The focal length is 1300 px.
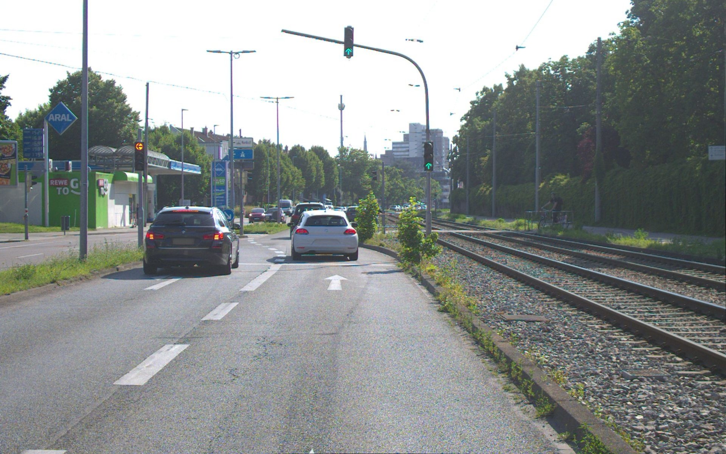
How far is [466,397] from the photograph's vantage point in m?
10.9

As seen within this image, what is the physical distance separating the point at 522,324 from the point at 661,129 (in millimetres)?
48676

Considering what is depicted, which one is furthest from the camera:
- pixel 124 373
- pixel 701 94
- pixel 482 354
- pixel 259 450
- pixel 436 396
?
pixel 701 94

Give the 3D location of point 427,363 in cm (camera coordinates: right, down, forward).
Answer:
(68, 142, 1317)

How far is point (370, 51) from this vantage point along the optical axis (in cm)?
3657

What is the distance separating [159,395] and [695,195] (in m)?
46.8

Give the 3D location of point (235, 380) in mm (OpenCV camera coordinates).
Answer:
(-1139, 1422, 11766)

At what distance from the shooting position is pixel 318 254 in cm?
3437

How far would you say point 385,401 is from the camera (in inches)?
416

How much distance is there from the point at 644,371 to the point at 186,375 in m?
4.35

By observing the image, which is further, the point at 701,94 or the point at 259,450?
the point at 701,94

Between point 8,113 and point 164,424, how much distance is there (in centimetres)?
7235

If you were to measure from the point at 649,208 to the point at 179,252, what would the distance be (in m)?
40.5

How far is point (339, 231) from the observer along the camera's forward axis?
113 feet

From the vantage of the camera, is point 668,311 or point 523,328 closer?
point 523,328

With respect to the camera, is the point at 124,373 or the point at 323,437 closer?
the point at 323,437

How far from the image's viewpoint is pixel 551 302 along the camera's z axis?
21163mm

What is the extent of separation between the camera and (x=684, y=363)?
13022 mm

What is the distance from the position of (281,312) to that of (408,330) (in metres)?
2.95

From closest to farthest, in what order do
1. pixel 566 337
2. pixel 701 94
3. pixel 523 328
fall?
pixel 566 337 < pixel 523 328 < pixel 701 94

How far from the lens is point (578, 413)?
9241 mm

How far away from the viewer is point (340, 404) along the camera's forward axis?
10359 millimetres

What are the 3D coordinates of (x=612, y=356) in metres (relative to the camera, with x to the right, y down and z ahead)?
(2.68, 1.41, 13.80)
